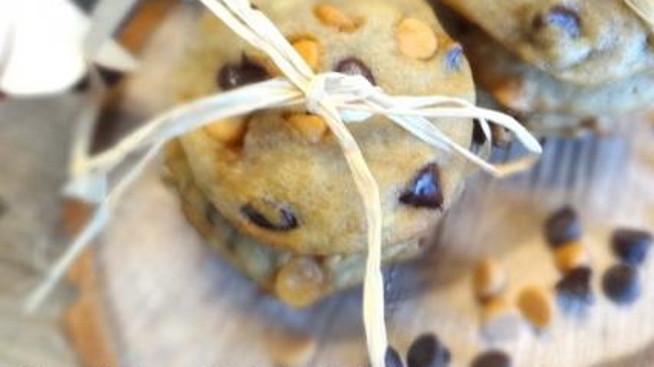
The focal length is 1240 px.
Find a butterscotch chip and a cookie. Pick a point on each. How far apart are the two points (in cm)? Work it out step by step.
Butterscotch chip: pixel (300, 281), depth ≈ 26.7 cm
Cookie: pixel (300, 148), depth ≈ 24.7 cm
Difference across the image ≈ 2.9 cm
Depth difference = 26.7 - 24.7 = 2.0 cm
Straight-line distance = √(difference across the image² + depth difference²) = √(2.9² + 2.0²) = 3.5 cm
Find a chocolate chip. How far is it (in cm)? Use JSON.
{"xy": [264, 223], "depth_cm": 25.0}
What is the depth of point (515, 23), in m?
0.257
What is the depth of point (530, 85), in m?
0.268
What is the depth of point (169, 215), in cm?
29.6
